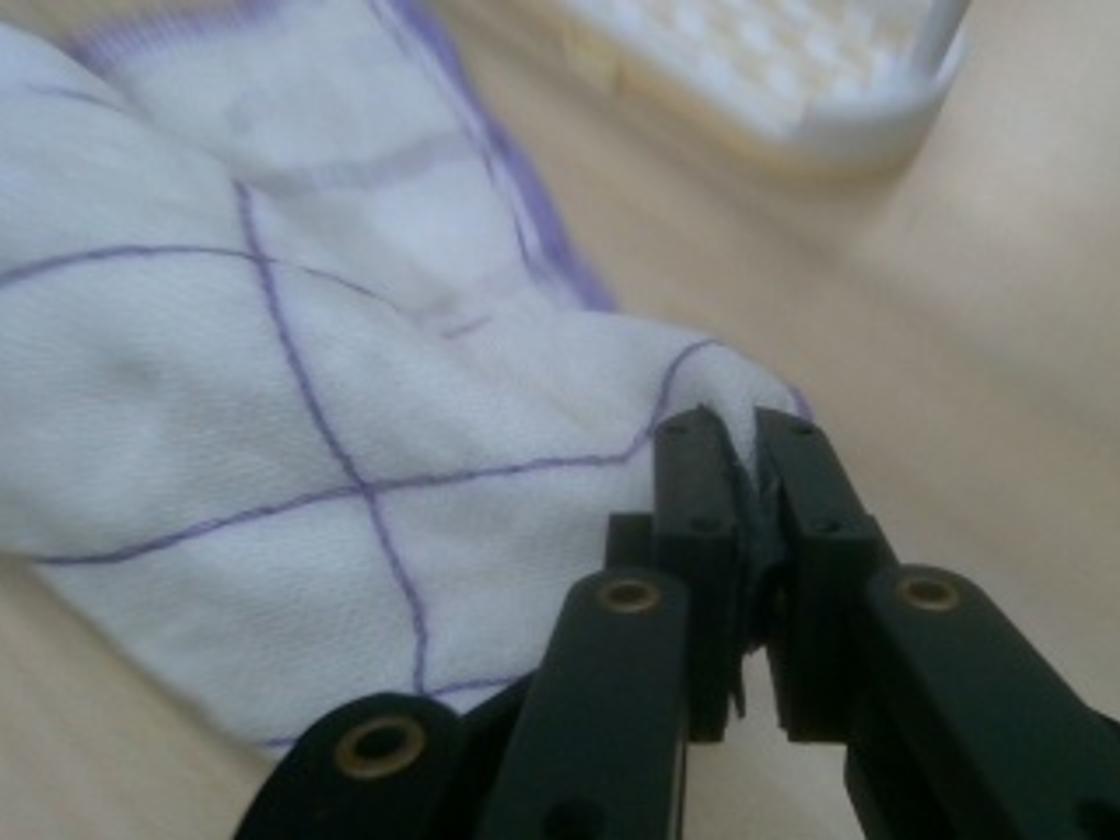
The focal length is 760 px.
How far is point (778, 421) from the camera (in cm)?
10.1
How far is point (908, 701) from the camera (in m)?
0.059
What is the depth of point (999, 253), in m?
0.175
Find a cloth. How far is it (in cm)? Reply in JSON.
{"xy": [299, 393], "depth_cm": 12.2}
